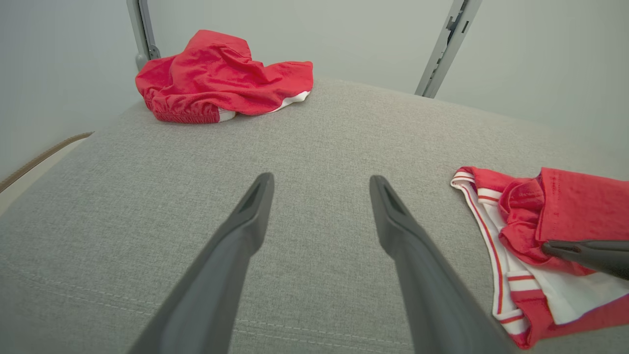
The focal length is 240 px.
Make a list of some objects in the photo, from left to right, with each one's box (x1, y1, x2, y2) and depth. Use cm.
1. red cloth: [136, 30, 313, 123], 34.2 cm
2. red and white garment: [451, 167, 629, 349], 19.2 cm

